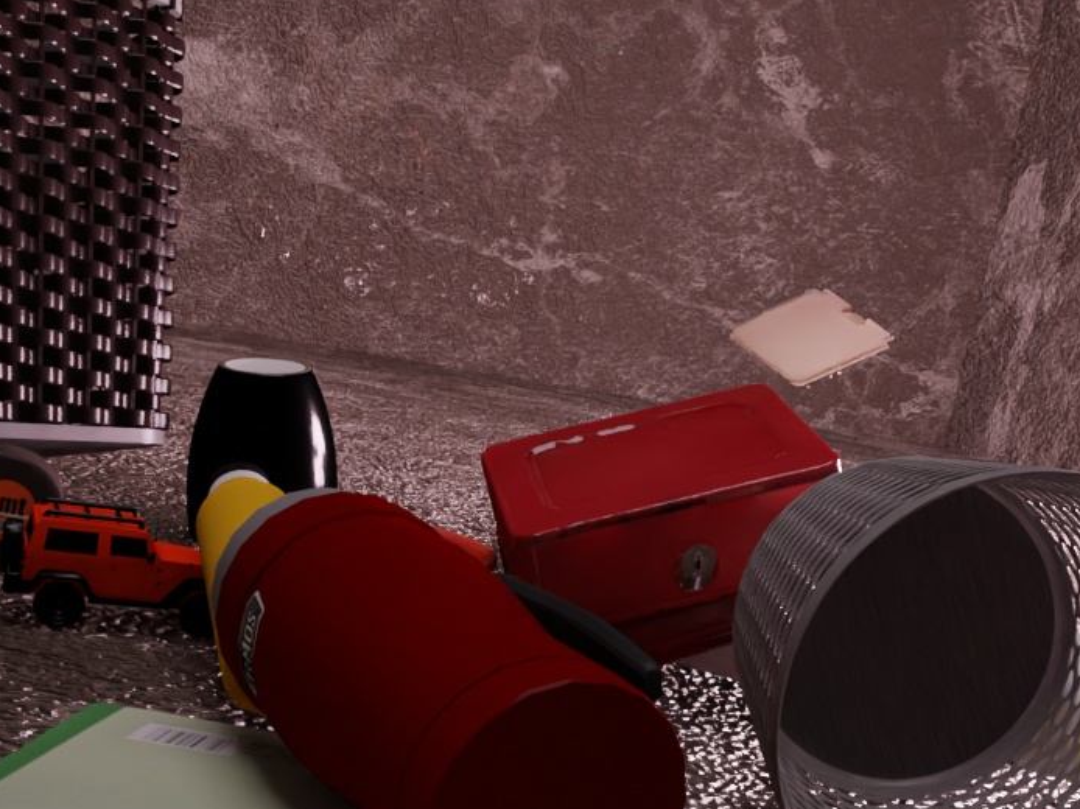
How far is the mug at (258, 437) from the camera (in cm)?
84.2
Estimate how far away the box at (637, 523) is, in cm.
68.1
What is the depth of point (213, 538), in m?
0.57
